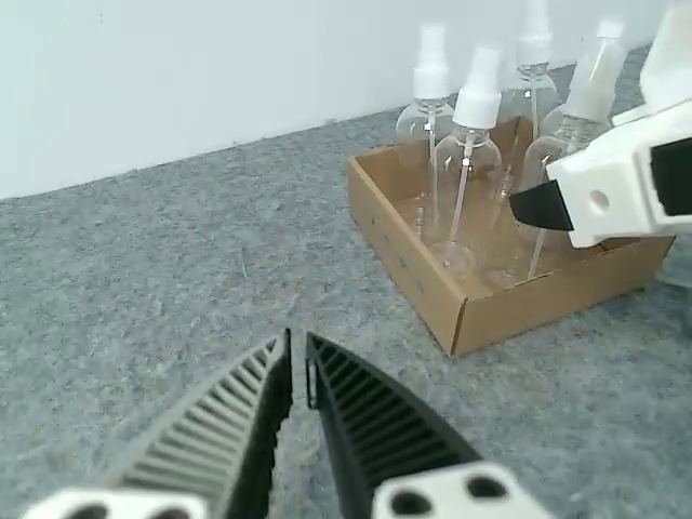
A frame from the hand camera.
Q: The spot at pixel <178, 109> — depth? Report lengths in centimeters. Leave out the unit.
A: 45.8
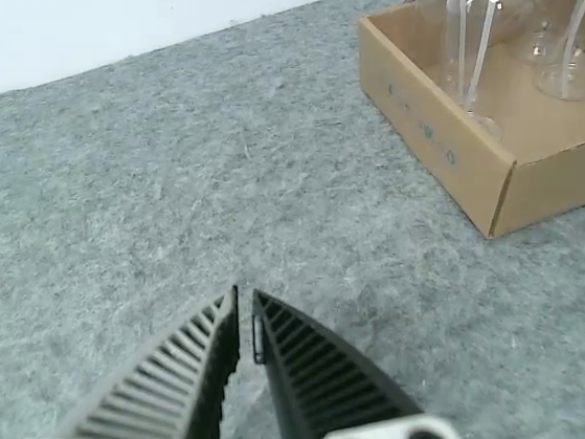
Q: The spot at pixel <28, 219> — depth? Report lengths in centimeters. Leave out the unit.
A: 28.9
